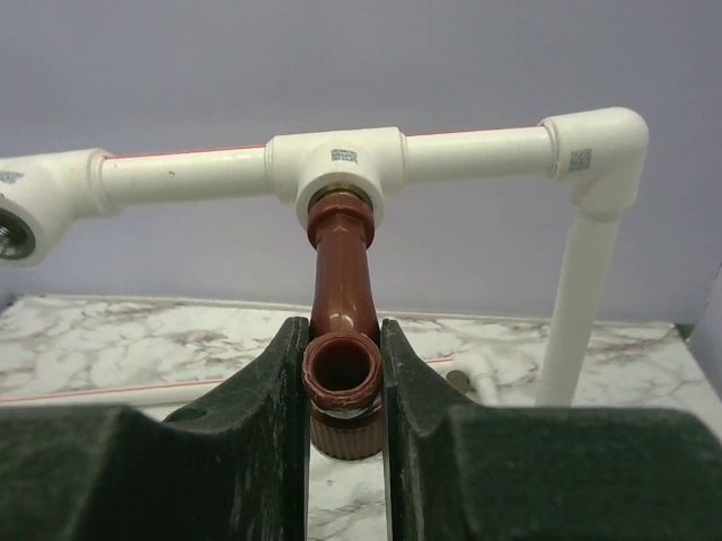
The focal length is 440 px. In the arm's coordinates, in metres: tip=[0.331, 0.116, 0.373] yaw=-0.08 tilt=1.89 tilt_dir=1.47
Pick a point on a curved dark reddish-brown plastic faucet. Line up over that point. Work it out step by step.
Curved dark reddish-brown plastic faucet: pixel (342, 360)
Where the gripper would land: (347, 331)
Error right in the image ≈ 0.001 m
Error up in the image ≈ -0.029 m
Image right, in the arm's axes = (cos(yaw), sin(yaw)) = (cos(-0.08), sin(-0.08)) = (0.997, -0.080)
Image up, in the arm's axes = (-sin(yaw), cos(yaw)) = (0.080, 0.997)
Move = error right × image right + error up × image up = 0.001 × (0.997, -0.080) + (-0.029) × (0.080, 0.997) = (-0.001, -0.029) m
New position = tip + move = (0.331, 0.116) + (-0.001, -0.029) = (0.330, 0.087) m
Distance to move = √((-0.001)² + (-0.029)²) = 0.029 m
Lined up to begin with (within 0.02 m)? 0.029 ≥ 0.02, so no
